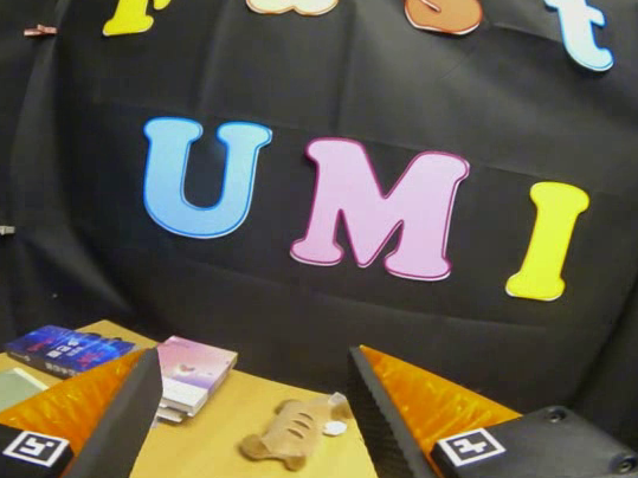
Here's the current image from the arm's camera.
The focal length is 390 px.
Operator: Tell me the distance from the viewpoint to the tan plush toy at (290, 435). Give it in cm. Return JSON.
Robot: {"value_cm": 56.3}
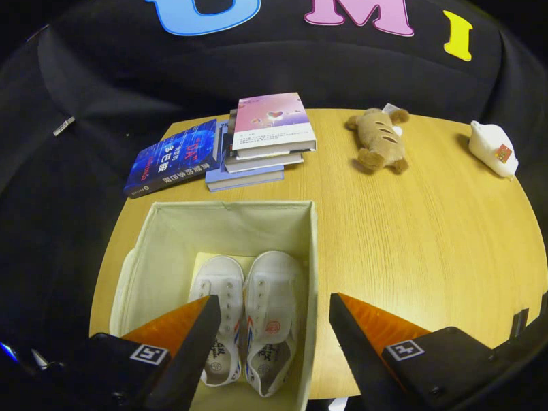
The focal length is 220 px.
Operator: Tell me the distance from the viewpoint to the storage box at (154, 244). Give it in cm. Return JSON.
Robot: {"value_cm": 24.0}
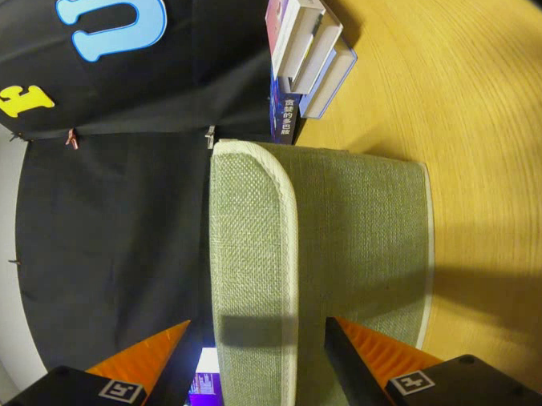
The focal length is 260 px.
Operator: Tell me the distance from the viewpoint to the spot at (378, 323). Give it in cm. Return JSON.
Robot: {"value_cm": 17.2}
